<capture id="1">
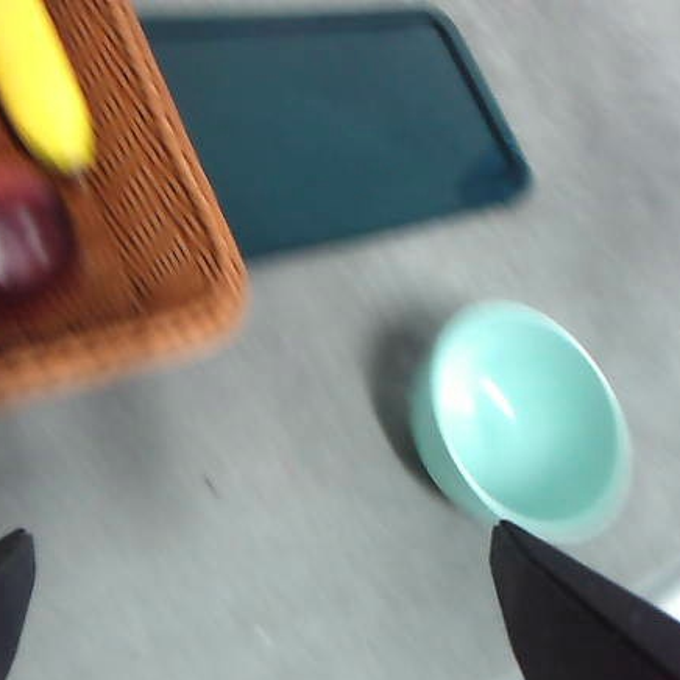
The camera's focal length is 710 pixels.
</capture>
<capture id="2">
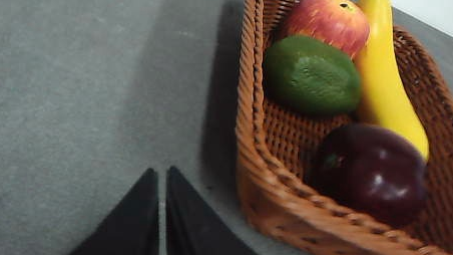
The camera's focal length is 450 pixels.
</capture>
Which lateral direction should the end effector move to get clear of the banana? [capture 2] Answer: left
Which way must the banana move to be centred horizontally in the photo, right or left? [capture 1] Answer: right
